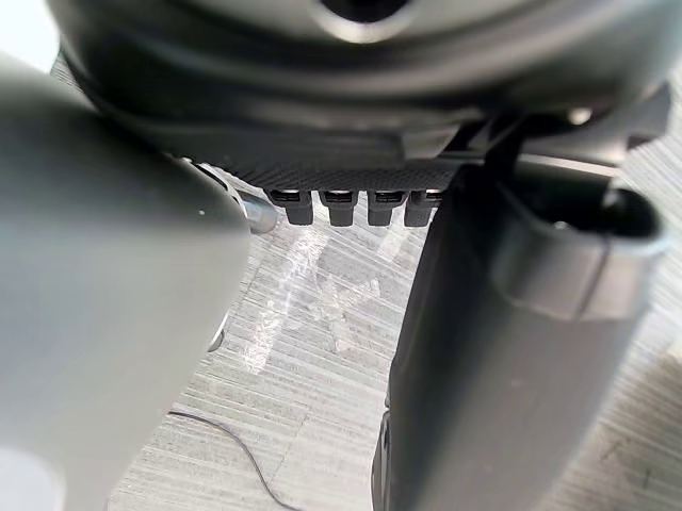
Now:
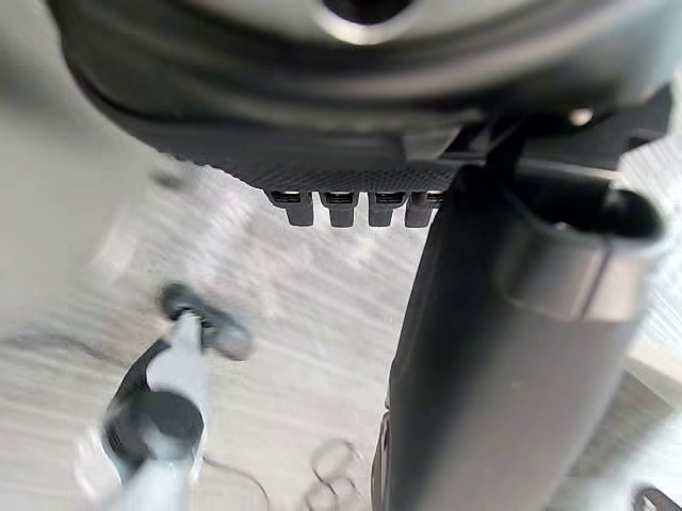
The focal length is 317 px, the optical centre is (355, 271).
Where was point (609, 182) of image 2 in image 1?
on the gripper
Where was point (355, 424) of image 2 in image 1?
hidden
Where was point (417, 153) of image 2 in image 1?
on the gripper
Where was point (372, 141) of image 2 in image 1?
on the gripper
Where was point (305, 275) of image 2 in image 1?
[387, 308]
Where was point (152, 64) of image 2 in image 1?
on the gripper
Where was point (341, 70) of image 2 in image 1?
on the gripper
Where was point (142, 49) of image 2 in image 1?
on the gripper
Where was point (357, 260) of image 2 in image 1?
hidden
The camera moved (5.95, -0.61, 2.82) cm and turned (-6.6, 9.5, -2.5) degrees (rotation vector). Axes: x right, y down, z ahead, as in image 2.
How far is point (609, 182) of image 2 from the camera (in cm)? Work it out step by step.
Match in image 1: it moves with the camera, so can't triangulate
Estimated depth ≈ 4.2 cm
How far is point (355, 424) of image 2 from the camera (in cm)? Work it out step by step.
Match in image 1: hidden, so can't triangulate
Estimated depth ≈ 91.5 cm
